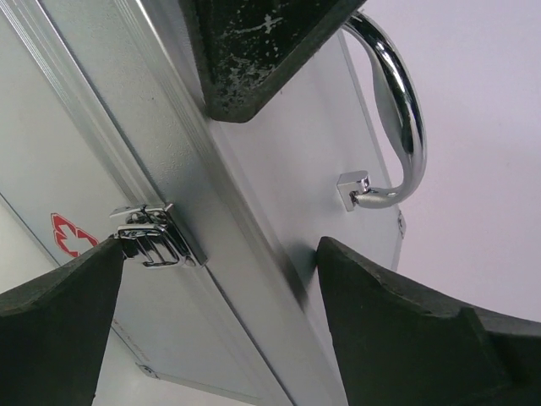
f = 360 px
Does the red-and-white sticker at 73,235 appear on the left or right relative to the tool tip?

left

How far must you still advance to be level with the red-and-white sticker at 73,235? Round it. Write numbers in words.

two centimetres

